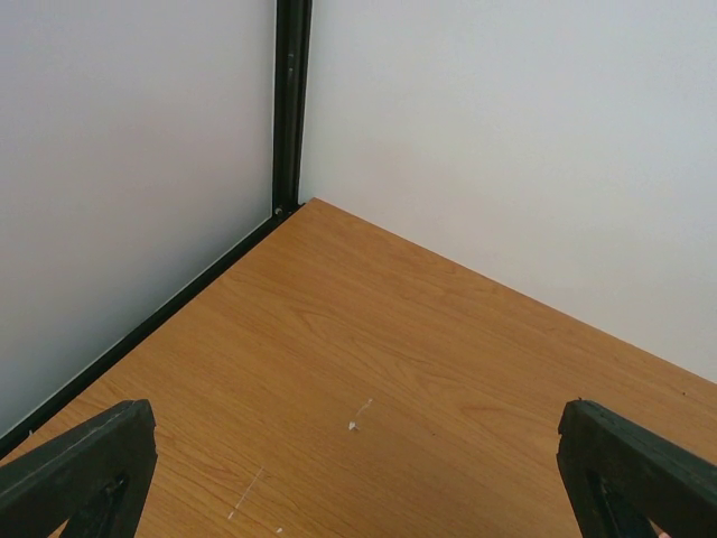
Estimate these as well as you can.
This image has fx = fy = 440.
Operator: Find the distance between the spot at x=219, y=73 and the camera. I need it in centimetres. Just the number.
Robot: 46.1
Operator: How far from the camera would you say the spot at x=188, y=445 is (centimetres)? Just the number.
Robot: 37.3
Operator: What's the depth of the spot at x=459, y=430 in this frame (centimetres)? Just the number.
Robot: 42.4
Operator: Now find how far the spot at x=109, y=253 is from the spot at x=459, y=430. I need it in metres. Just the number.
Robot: 0.388
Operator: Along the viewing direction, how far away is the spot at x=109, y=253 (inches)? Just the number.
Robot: 17.1
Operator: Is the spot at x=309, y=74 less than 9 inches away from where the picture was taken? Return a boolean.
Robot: False
